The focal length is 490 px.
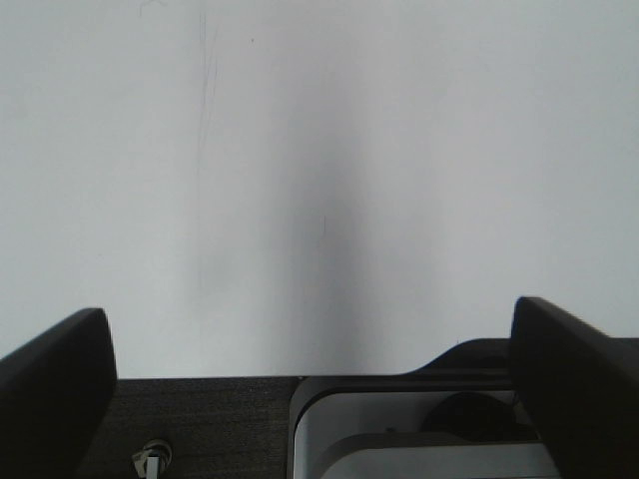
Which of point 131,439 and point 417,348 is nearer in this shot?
point 417,348

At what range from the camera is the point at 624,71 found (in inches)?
14.49

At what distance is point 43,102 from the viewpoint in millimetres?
316

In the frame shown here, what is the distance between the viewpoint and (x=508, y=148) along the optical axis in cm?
35.5

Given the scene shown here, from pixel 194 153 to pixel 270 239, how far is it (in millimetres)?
76

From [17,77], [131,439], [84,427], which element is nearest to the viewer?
[84,427]

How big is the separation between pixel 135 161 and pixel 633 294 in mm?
362

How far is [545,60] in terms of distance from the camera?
0.36 m

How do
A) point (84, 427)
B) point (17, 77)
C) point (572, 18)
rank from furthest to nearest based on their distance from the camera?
point (572, 18), point (17, 77), point (84, 427)

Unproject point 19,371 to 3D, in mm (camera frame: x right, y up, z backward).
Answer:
(-53, -27, -88)

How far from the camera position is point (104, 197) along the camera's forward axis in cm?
31.8

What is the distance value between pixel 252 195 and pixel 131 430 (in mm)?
887

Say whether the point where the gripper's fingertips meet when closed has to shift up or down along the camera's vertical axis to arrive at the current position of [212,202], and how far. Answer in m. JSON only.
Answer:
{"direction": "up", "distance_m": 0.042}

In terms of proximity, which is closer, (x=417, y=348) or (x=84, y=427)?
(x=84, y=427)

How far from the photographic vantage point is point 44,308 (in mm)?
310

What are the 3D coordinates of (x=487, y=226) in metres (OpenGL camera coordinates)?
(0.121, -0.006, -0.351)

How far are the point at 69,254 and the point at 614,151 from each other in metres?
0.38

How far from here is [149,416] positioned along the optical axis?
1.02 metres

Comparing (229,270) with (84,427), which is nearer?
(84,427)

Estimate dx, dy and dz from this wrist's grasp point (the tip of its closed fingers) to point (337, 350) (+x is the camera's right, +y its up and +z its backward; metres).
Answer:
(0.014, -0.058, -0.211)

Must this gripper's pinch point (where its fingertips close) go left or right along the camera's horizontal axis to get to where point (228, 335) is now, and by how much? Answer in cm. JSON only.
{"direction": "left", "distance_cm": 5.8}

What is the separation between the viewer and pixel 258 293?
12.86 inches

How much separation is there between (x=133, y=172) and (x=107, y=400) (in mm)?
227

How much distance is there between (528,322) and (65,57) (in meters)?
0.32

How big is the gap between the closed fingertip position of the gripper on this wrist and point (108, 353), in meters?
0.05

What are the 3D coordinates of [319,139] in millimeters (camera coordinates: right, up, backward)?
(1, 54, -338)

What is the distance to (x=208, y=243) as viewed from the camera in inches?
12.77
